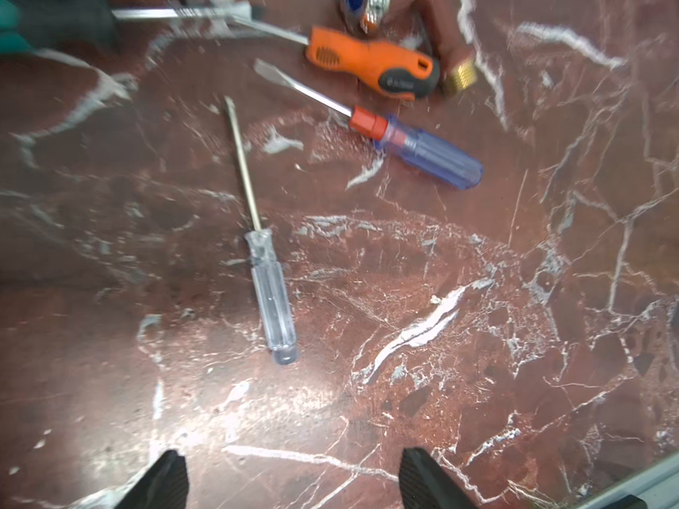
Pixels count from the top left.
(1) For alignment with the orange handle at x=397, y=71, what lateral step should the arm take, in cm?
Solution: right 6.3
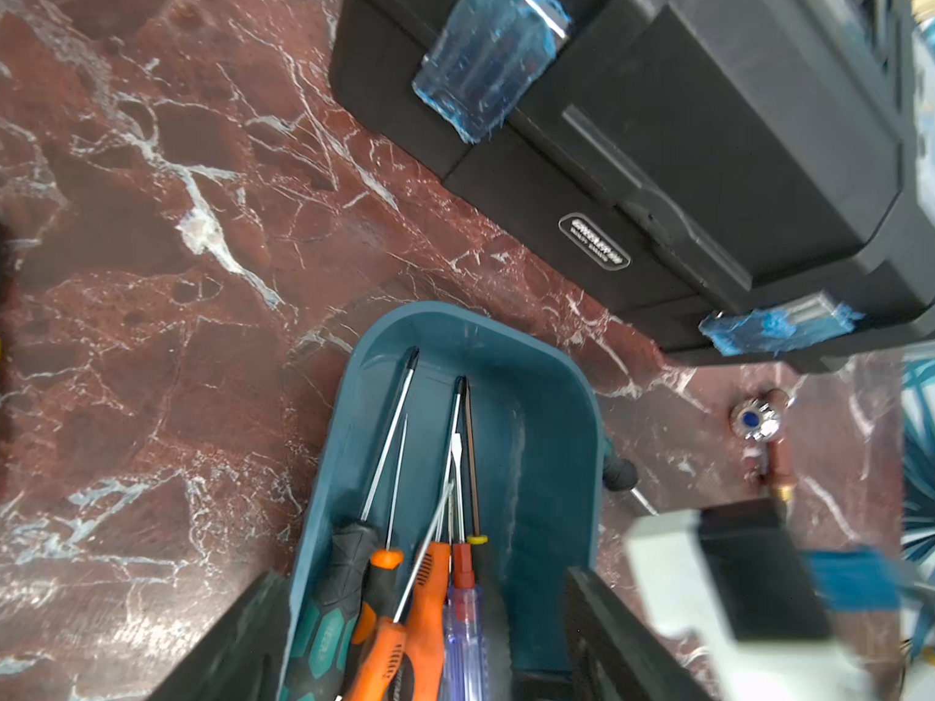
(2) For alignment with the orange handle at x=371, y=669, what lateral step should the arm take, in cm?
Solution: left 2.6
